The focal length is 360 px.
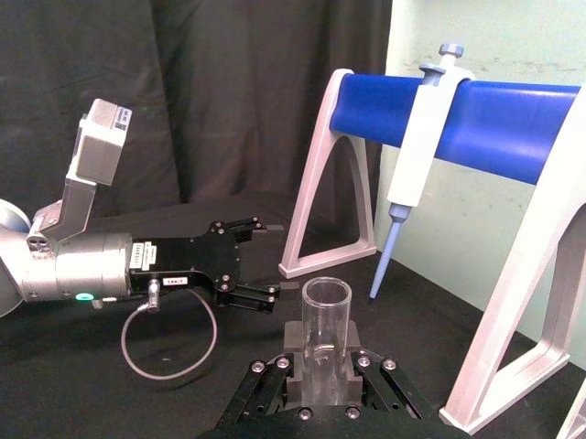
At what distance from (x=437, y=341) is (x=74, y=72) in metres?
0.665

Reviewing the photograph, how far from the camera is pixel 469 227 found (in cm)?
78.6

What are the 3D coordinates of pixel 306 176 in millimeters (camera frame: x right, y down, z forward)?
(19, -58, 483)

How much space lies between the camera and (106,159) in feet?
0.743

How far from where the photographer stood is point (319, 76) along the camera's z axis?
78.4 centimetres

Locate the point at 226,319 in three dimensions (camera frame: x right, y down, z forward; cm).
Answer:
(-7.9, 11.9, 43.0)

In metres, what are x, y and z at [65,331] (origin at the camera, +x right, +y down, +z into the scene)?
(-0.256, 0.126, 0.404)

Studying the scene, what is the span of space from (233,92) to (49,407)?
23.57 inches

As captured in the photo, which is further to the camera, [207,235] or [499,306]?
[207,235]

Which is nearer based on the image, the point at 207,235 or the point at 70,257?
the point at 70,257

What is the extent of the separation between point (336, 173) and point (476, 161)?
654 millimetres

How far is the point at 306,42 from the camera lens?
0.749m

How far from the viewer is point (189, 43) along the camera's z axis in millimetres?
658

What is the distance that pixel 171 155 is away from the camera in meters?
0.709

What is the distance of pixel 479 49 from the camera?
26.34 inches

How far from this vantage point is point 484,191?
28.86 inches

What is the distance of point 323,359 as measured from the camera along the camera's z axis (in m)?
0.140

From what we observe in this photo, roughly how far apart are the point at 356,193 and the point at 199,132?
36.5 centimetres

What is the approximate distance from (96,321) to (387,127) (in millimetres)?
397

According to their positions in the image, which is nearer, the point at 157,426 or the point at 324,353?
the point at 324,353

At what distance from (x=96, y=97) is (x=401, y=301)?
23.14 inches

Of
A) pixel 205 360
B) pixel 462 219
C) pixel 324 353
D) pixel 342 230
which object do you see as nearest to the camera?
pixel 324 353

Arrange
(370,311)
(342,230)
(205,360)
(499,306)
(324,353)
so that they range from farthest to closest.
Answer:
(342,230) > (370,311) > (205,360) > (499,306) > (324,353)
